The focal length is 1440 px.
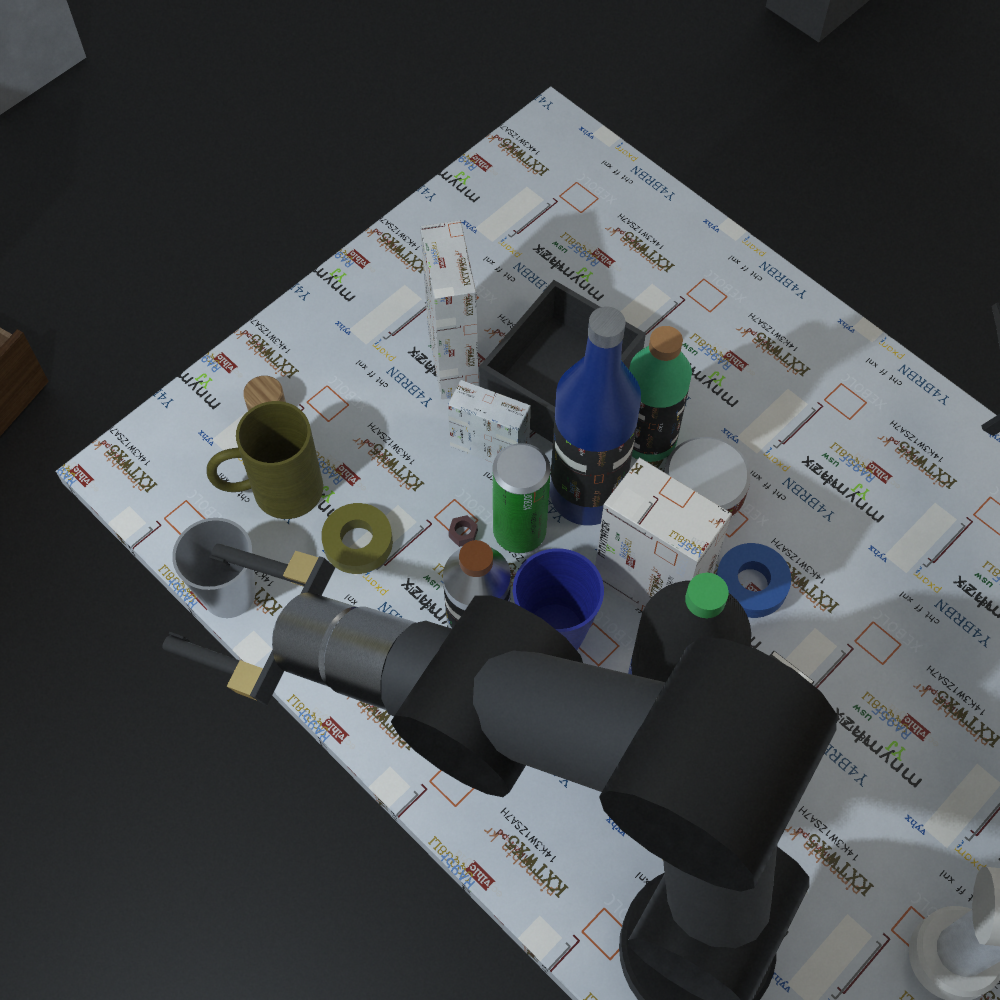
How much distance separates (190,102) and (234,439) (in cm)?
138.7

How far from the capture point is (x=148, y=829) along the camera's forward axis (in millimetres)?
2040

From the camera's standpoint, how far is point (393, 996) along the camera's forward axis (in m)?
1.94

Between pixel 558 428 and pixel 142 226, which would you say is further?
pixel 142 226

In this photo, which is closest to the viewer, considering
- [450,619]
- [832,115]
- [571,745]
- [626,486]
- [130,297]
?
[571,745]

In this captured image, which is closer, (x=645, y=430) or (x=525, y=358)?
(x=645, y=430)

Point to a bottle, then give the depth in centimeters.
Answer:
(594,423), 126.6 centimeters

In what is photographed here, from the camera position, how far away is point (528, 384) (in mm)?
1509

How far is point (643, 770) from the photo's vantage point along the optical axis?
2.642 feet

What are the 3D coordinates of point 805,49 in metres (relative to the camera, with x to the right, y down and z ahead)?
(0.576, -0.849, 2.720)

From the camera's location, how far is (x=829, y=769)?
1.32m

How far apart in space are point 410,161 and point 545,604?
1414 mm

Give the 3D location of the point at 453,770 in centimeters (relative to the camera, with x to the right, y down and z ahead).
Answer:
(-3.4, 19.8, 105.9)

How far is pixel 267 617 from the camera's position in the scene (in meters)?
1.39

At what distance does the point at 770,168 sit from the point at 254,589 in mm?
1558

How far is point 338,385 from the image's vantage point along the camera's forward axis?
4.959 feet

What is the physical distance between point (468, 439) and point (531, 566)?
186mm

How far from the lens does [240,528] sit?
4.368 feet
